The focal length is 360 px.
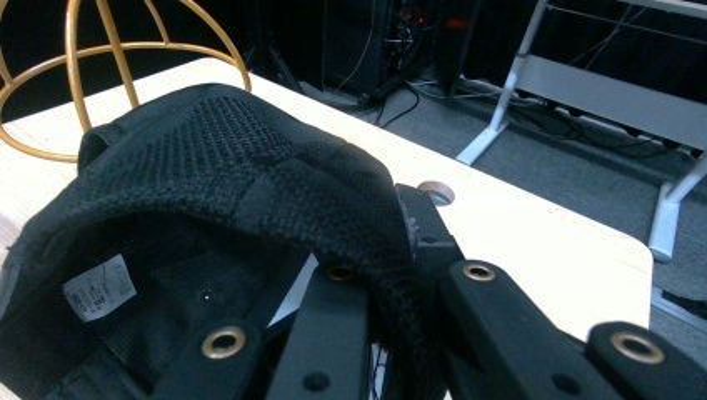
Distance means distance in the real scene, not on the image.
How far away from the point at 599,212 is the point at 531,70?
639 millimetres

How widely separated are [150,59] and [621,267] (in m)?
1.514

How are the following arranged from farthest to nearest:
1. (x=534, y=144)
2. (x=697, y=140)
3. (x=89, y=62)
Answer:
(x=534, y=144)
(x=697, y=140)
(x=89, y=62)

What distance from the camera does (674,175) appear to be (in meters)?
1.606

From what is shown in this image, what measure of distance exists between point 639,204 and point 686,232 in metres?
0.173

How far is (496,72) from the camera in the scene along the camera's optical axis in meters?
2.082

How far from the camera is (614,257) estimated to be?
0.412 metres

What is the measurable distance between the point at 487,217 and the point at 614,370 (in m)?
0.415

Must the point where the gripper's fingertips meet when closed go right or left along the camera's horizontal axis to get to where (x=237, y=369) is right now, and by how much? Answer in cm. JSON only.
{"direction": "left", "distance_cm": 2.5}

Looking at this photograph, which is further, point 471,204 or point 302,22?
point 302,22

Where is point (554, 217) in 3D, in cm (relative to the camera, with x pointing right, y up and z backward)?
(25.4, -2.3, -45.5)

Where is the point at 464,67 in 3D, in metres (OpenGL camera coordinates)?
(0.661, 0.785, -2.145)

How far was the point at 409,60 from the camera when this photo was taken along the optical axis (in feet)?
6.564

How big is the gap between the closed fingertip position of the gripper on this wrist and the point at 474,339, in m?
0.055

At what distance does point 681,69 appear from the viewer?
154.6 cm

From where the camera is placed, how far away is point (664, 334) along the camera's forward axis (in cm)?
102.3

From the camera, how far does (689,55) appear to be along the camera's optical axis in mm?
1508

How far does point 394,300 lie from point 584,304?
379 mm

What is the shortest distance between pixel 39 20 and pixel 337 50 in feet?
3.635

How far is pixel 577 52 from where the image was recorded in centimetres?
167.4

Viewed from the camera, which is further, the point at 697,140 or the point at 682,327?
the point at 697,140

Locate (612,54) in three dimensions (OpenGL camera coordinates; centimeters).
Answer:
(116.8, 65.5, -161.7)

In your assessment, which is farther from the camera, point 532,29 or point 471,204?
point 532,29

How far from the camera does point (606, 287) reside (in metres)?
0.381

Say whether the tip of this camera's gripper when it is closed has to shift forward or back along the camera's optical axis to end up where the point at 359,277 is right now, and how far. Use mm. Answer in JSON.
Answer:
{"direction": "back", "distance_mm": 39}

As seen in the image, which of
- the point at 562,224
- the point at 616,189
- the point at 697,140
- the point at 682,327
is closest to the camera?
the point at 562,224

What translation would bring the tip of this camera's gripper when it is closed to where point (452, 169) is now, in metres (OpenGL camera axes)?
(0.133, 0.050, -0.402)
